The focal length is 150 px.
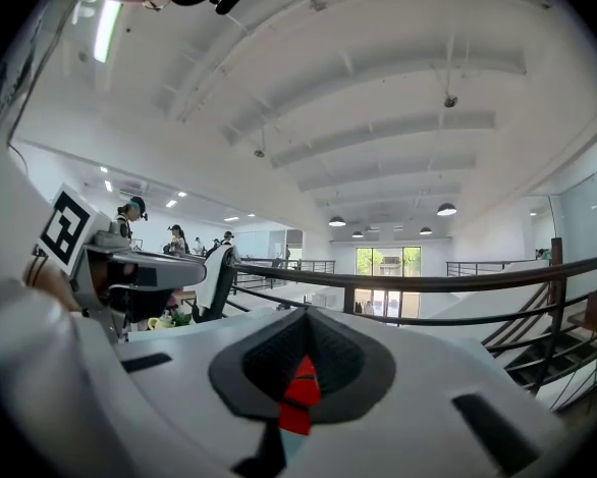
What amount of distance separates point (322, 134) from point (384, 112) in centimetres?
144.0

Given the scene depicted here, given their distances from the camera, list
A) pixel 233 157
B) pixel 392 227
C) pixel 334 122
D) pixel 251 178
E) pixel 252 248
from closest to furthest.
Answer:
pixel 334 122
pixel 233 157
pixel 251 178
pixel 392 227
pixel 252 248

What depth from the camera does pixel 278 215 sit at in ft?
16.498

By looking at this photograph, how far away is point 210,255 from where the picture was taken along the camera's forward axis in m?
1.198

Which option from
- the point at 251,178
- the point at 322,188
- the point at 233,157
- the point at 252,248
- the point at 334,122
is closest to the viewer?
the point at 334,122

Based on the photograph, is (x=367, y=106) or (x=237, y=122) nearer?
(x=367, y=106)

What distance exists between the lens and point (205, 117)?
242.5 cm

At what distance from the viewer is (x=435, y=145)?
2.531m

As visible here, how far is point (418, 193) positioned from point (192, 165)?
262.43 inches

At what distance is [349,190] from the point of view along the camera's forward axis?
5.313 metres

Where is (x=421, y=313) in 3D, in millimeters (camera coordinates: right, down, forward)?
(5881, 3693, 5815)

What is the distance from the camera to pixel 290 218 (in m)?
5.516

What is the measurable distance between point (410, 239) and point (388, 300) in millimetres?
3394

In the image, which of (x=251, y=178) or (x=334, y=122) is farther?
(x=251, y=178)

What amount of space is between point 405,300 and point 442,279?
831.7 centimetres

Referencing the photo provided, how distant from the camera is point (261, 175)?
4.244 m

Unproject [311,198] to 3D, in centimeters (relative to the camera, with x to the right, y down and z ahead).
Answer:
(53.2, -172.8, 634.4)

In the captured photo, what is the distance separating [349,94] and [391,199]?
13.347ft

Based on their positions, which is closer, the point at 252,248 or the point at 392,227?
the point at 392,227

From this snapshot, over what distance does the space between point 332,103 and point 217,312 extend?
11.416ft

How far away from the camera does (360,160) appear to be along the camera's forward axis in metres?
3.830

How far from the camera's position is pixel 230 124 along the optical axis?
2.748 meters

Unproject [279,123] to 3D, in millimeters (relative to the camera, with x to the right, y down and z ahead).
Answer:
(-436, -2487, 2842)
